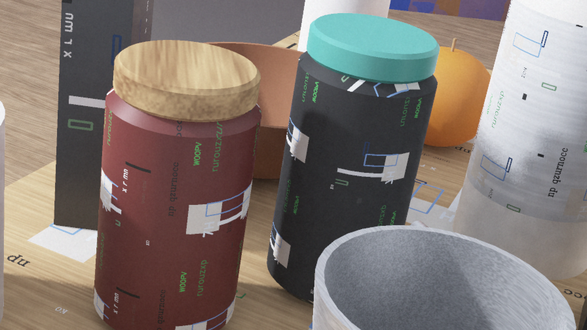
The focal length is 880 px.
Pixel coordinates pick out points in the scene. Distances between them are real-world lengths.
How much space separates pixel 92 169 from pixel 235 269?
116mm

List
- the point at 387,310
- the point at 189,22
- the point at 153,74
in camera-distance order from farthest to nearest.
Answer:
the point at 189,22, the point at 153,74, the point at 387,310

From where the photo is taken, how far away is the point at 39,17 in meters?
2.806

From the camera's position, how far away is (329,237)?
44.6 cm

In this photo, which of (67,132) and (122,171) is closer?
(122,171)

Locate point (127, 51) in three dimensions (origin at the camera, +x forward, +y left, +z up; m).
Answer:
(0.393, 0.074, 0.050)

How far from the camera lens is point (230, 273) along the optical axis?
0.419 metres

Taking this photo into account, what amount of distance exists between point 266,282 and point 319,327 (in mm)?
198

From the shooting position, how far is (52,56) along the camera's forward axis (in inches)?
98.92

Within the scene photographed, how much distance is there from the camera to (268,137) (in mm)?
536

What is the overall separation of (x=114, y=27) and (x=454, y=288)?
22.6 centimetres

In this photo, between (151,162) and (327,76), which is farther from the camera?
(327,76)

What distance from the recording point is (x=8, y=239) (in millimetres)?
484

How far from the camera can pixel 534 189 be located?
19.98 inches

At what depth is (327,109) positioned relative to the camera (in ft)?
1.381

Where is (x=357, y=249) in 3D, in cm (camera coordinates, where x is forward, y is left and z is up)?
(32.3, -2.3, -3.1)

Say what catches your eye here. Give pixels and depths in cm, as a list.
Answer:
- jar (175, 185): 37.8 cm

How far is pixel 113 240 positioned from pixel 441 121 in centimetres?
32.2
